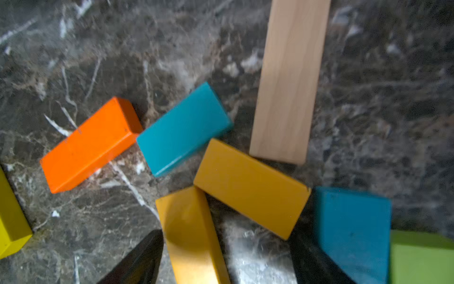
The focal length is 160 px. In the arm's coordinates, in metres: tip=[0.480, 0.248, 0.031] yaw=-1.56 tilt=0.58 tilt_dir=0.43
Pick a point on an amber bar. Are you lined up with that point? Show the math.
Amber bar: pixel (192, 233)
Going straight down, the gripper lands at: (229, 229)
Error right in the picture ~ -0.020 m
Error up in the picture ~ 0.001 m
Picture right, in the arm's axes = (cos(yaw), sin(yaw)) = (cos(-1.56), sin(-1.56)) = (0.011, -1.000)
Picture up, in the arm's axes = (-sin(yaw), cos(yaw)) = (1.000, 0.011)
Move = error right * picture right + error up * picture up = -0.020 * (0.011, -1.000) + 0.001 * (1.000, 0.011) = (0.001, 0.020) m
Goal = tip + move = (0.480, 0.248) + (0.001, 0.020) = (0.481, 0.268) m
Length of the move = sqrt(0.001**2 + 0.020**2) = 0.02002 m
Lined up (within 0.02 m)? 0.02002 >= 0.02, so no
